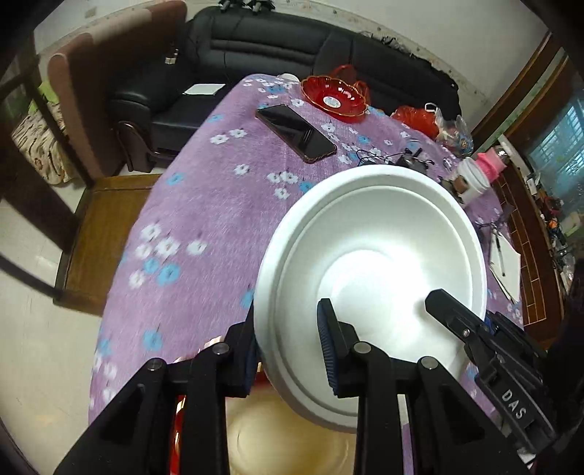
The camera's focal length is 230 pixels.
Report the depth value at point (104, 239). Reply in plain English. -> Roughly 458 millimeters.
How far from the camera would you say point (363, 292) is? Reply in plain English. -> Its depth is about 145 millimeters.
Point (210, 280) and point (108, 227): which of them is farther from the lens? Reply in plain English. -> Point (108, 227) is further away.
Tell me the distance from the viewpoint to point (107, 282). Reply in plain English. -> It's about 419 millimeters away.
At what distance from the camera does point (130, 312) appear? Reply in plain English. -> The depth is 188 millimeters.
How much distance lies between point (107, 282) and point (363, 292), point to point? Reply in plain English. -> roughly 586 millimeters
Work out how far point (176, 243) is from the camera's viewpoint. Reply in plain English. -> Roughly 230 millimeters.
